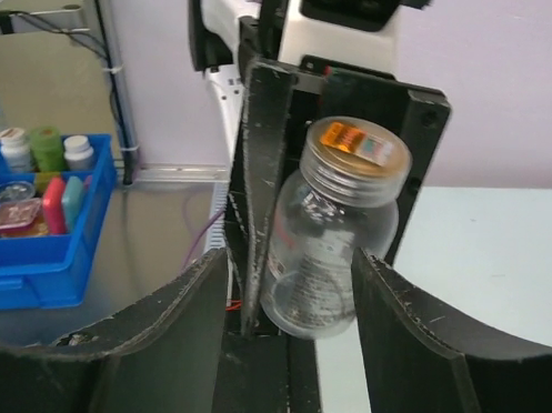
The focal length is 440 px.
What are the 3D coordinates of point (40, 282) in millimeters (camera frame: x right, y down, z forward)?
(-309, 100, 580)

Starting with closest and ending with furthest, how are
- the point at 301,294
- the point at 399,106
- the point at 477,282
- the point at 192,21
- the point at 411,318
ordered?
the point at 411,318
the point at 301,294
the point at 399,106
the point at 192,21
the point at 477,282

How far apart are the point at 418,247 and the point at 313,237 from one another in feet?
2.057

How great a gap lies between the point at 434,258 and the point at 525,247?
7.04 inches

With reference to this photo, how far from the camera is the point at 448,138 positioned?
871 mm

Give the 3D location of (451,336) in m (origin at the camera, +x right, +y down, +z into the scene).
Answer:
(0.029, 0.022, 0.072)

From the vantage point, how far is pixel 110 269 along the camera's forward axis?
0.693 metres

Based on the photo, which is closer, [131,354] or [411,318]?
[131,354]

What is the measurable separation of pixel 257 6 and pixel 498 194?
69.1cm

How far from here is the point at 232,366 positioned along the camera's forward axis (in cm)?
56.1

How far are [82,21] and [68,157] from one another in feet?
0.761

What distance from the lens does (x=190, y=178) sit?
34.50 inches

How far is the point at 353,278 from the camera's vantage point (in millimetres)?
143

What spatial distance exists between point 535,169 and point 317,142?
37.27 inches

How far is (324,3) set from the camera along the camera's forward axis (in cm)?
19.8

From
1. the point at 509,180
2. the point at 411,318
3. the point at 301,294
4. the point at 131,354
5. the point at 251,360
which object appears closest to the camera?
the point at 131,354

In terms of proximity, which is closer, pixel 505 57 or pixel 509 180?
pixel 505 57

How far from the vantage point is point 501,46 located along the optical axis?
0.755m

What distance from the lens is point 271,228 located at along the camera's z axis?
194mm

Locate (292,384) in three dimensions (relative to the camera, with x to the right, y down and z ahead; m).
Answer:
(0.021, 0.225, 0.547)

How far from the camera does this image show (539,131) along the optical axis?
0.866 m

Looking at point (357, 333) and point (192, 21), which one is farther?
point (357, 333)

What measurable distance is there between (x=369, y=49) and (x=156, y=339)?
181 millimetres
